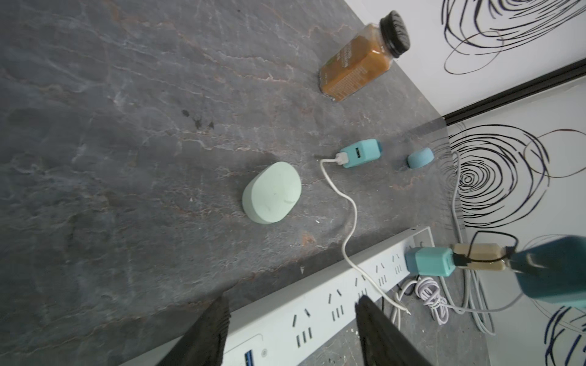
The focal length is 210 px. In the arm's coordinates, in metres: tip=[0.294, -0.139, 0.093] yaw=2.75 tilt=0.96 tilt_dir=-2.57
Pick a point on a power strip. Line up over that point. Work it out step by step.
Power strip: at (281, 327)
Where the gripper would land: (221, 278)
Offset right in the image ≈ 0.035 m
Offset up in the image ≈ -0.031 m
Image right, in the arm's axes = (cos(yaw), sin(yaw)) = (cos(2.75), sin(2.75)) = (-0.924, 0.382)
Image up, in the arm's axes = (-sin(yaw), cos(yaw)) = (-0.382, -0.924)
Move = offset right * image right + offset up * image up = 0.035 * (-0.924, 0.382) + (-0.031) * (-0.382, -0.924) = (-0.020, 0.042) m
New position = tip + move = (0.294, -0.139) + (-0.020, 0.042) = (0.274, -0.097) m
Length of the move = sqrt((-0.020)^2 + 0.042^2) = 0.047 m
Already lined up (within 0.02 m)? 0.047 >= 0.02, so no
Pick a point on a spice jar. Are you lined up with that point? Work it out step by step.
Spice jar: at (363, 60)
Where the gripper would land: (221, 278)
Offset right in the image ≈ 0.122 m
Offset up in the image ≈ 0.218 m
Image right, in the arm's axes = (cos(yaw), sin(yaw)) = (cos(2.75), sin(2.75)) = (-0.924, 0.382)
Image up, in the arm's axes = (-sin(yaw), cos(yaw)) = (-0.382, -0.924)
Move = offset right * image right + offset up * image up = 0.122 * (-0.924, 0.382) + 0.218 * (-0.382, -0.924) = (-0.196, -0.155) m
New position = tip + move = (0.294, -0.139) + (-0.196, -0.155) = (0.098, -0.294) m
Length of the move = sqrt((-0.196)^2 + (-0.155)^2) = 0.250 m
Lined up (within 0.02 m)? 0.250 >= 0.02, so no
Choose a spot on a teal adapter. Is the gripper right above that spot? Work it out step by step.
Teal adapter: at (430, 261)
Where the gripper would land: (221, 278)
Offset right in the image ≈ 0.242 m
Offset up in the image ≈ 0.005 m
Image right, in the arm's axes = (cos(yaw), sin(yaw)) = (cos(2.75), sin(2.75)) = (-0.924, 0.382)
Image up, in the arm's axes = (-sin(yaw), cos(yaw)) = (-0.382, -0.924)
Move = offset right * image right + offset up * image up = 0.242 * (-0.924, 0.382) + 0.005 * (-0.382, -0.924) = (-0.226, 0.088) m
New position = tip + move = (0.294, -0.139) + (-0.226, 0.088) = (0.068, -0.051) m
Length of the move = sqrt((-0.226)^2 + 0.088^2) = 0.243 m
Lined up (within 0.02 m)? 0.243 >= 0.02, so no
